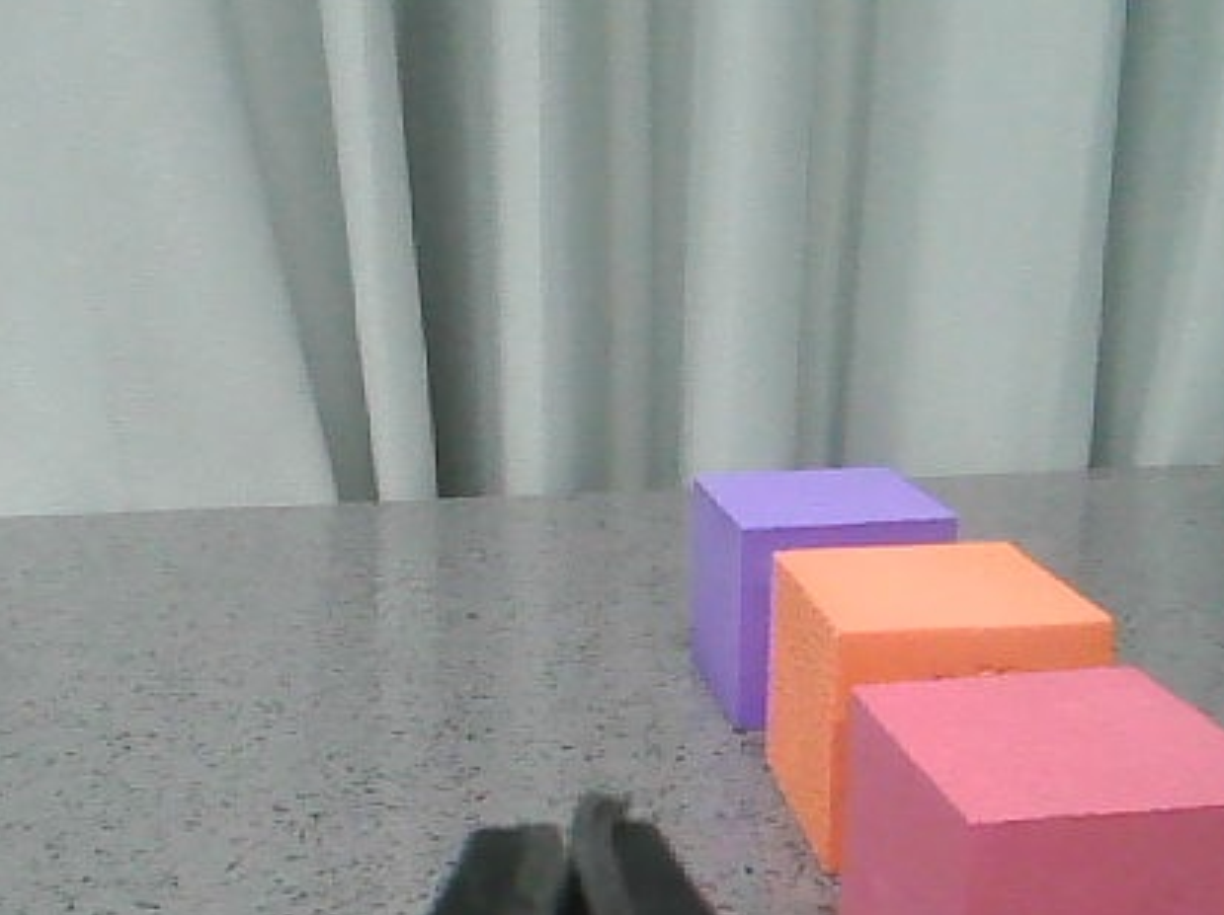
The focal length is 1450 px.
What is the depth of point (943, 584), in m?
0.34
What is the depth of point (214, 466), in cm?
64.3
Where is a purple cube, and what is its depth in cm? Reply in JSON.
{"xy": [745, 513], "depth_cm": 40.2}
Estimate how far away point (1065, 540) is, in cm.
57.7
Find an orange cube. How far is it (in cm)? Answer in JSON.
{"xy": [869, 611], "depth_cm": 32.2}
